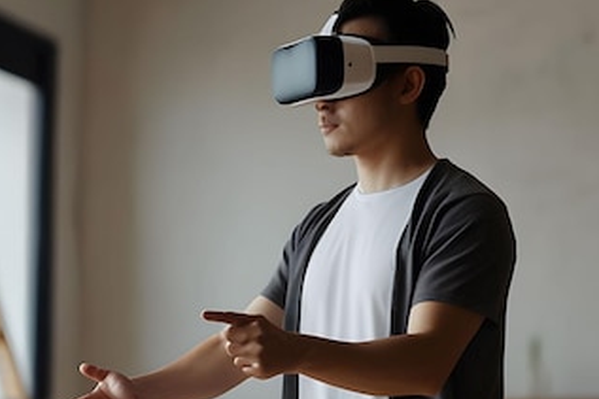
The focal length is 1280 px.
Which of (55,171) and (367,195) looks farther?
(55,171)

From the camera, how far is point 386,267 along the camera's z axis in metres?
1.39

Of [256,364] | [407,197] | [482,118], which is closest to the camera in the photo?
[256,364]

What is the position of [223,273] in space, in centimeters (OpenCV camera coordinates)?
(-37, 36, 634)

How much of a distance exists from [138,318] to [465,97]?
6.43 ft

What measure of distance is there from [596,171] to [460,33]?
0.92 metres

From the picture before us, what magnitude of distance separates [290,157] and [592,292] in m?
1.58

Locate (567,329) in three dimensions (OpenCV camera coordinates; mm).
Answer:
(1238, 601, 5879)

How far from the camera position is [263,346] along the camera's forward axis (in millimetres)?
1147

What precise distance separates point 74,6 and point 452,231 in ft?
18.0

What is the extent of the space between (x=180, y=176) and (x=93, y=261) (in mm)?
636

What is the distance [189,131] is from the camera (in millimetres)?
6454

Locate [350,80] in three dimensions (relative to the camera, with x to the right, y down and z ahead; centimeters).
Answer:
(6, -13, 141)

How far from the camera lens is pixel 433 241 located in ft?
4.43

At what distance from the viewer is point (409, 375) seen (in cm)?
124

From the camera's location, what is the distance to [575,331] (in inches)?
231

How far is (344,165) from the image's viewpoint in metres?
6.16

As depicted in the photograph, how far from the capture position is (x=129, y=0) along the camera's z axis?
6.62m

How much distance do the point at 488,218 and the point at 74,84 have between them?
5.44 meters

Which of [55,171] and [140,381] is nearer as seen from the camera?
[140,381]

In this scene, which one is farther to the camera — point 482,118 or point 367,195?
point 482,118

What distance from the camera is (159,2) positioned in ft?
21.5

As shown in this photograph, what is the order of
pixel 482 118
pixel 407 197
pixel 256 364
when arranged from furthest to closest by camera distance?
pixel 482 118 → pixel 407 197 → pixel 256 364
